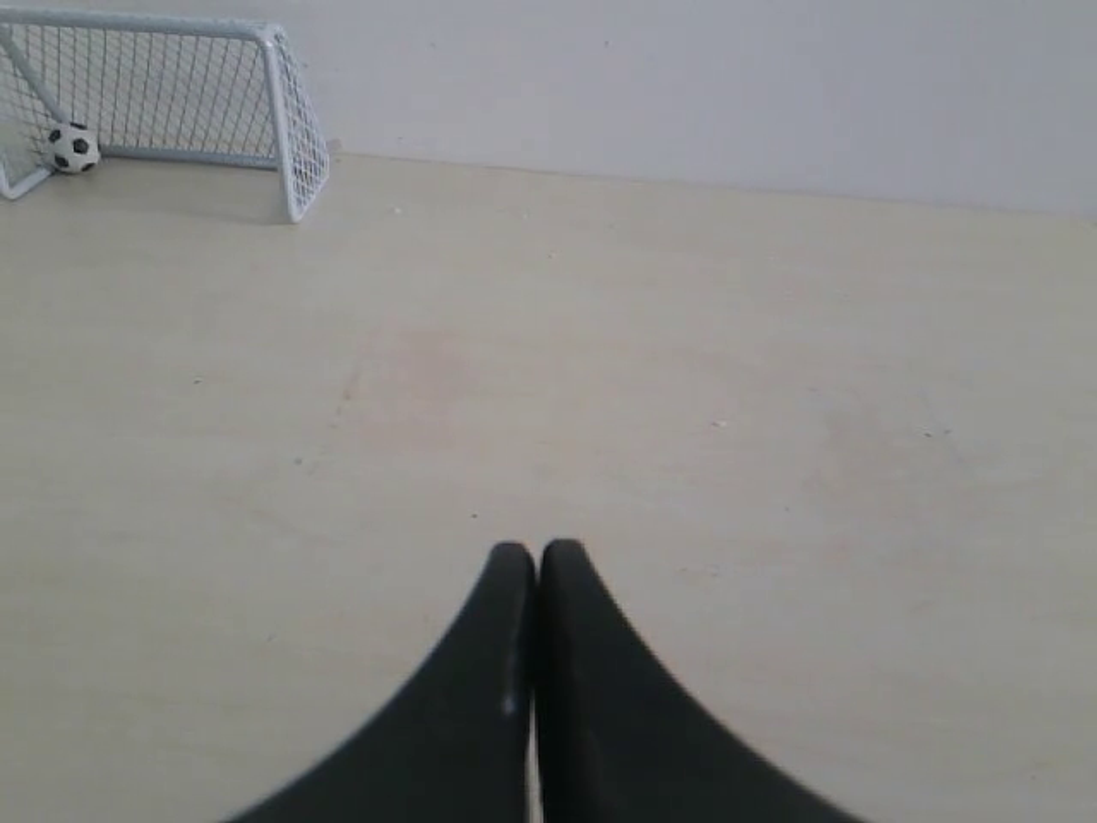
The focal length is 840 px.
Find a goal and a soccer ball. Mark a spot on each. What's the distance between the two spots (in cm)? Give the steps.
Goal: at (165, 86), depth ≈ 63.9 cm
Soccer ball: at (74, 146), depth ≈ 62.0 cm
Gap in the image plane ≈ 7.6 cm
Depth gap = 63.9 − 62.0 = 1.9 cm
Total distance = √(gap in the image plane² + depth gap²) = √(7.6² + 1.9²) = 7.8 cm
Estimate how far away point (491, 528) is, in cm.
35.8
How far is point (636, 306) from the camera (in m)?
0.51
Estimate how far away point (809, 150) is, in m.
0.64
